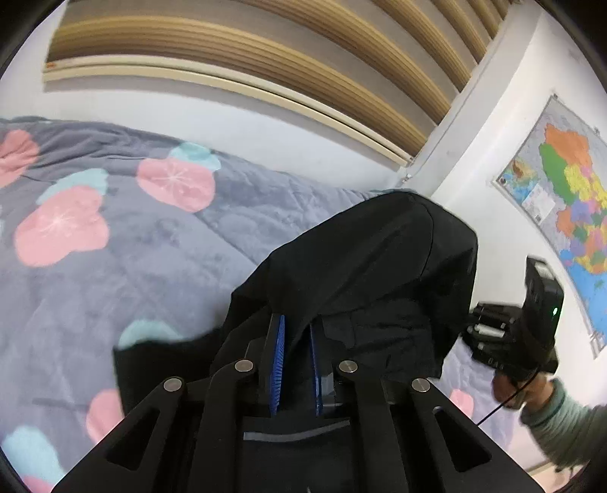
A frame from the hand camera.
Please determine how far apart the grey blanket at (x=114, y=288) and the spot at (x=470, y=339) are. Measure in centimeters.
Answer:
My estimate is 47.3 centimeters.
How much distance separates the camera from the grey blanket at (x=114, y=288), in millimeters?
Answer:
Looks like 279 millimeters.
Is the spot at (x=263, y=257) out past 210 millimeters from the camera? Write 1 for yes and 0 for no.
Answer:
1
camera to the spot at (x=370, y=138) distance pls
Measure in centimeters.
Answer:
72.7 centimeters or so.
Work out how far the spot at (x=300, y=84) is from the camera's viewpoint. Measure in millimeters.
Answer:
525 millimeters from the camera.
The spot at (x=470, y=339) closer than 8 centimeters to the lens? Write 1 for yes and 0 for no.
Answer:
0
